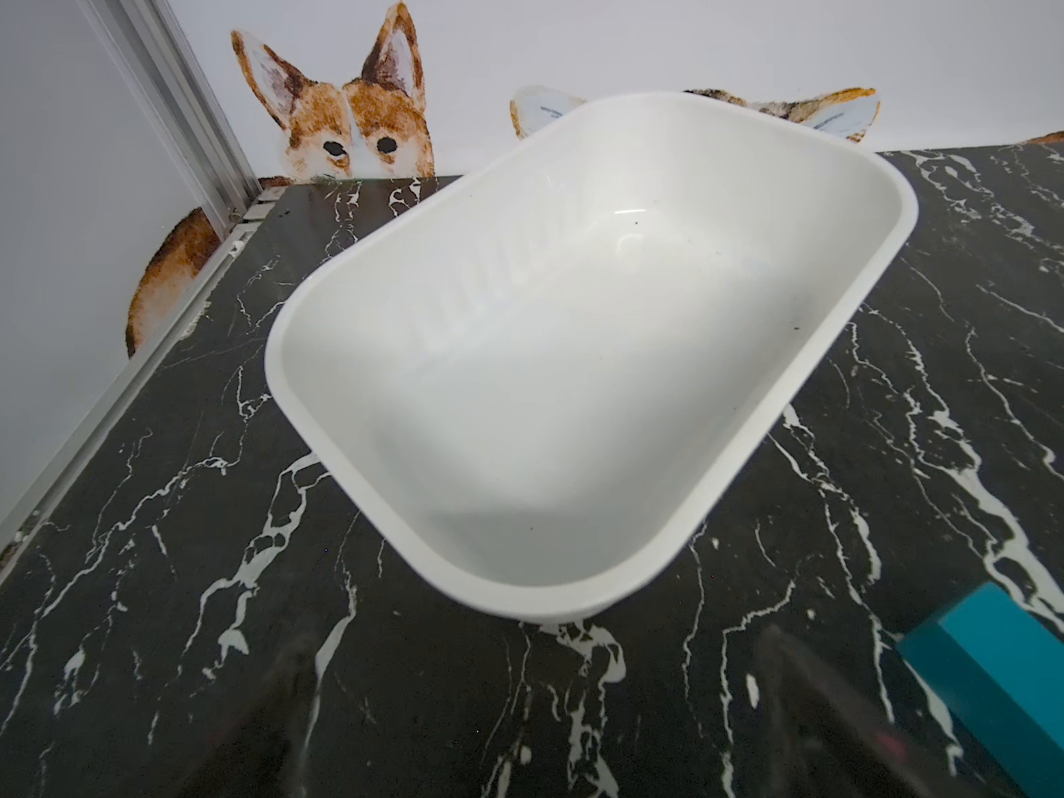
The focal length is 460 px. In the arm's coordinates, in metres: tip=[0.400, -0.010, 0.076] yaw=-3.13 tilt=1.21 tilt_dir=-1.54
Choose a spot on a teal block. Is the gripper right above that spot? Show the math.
Teal block: at (1035, 710)
Going straight down, the gripper lands at: (552, 723)
Error right in the image ≈ 0.119 m
Error up in the image ≈ -0.004 m
Image right, in the arm's axes = (cos(yaw), sin(yaw)) = (cos(-3.13), sin(-3.13)) = (-1.000, -0.012)
Image up, in the arm's axes = (-sin(yaw), cos(yaw)) = (0.012, -1.000)
Move = error right × image right + error up × image up = 0.119 × (-1.000, -0.012) + (-0.004) × (0.012, -1.000) = (-0.119, 0.003) m
Target = tip + move = (0.400, -0.010) + (-0.119, 0.003) = (0.281, -0.007) m
Length of the move = √((-0.119)² + 0.003²) = 0.119 m
Lined up (within 0.02 m)? 0.119 ≥ 0.02, so no
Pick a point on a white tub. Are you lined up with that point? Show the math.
White tub: at (538, 397)
Going straight down, the gripper lands at: (552, 723)
Error right in the image ≈ -0.005 m
Error up in the image ≈ 0.122 m
Image right, in the arm's axes = (cos(yaw), sin(yaw)) = (cos(-3.13), sin(-3.13)) = (-1.000, -0.012)
Image up, in the arm's axes = (-sin(yaw), cos(yaw)) = (0.012, -1.000)
Move = error right × image right + error up × image up = -0.005 × (-1.000, -0.012) + 0.122 × (0.012, -1.000) = (0.006, -0.122) m
Target = tip + move = (0.400, -0.010) + (0.006, -0.122) = (0.406, -0.132) m
Length of the move = √(0.006² + (-0.122)²) = 0.122 m
Lined up (within 0.02 m)? 0.122 ≥ 0.02, so no
